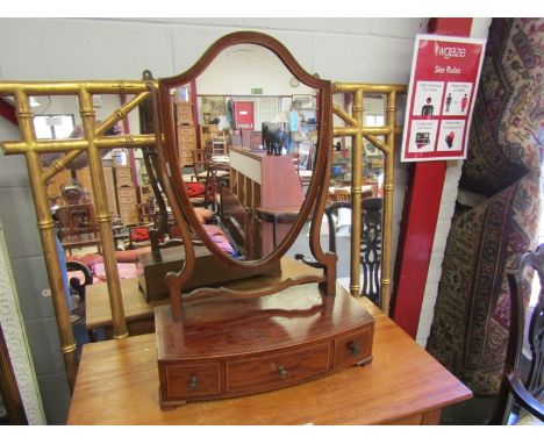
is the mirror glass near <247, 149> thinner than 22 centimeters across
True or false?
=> False
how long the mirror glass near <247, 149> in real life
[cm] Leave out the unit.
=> 44.8
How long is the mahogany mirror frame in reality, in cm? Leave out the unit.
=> 51.8
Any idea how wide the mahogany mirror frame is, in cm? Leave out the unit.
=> 33.5
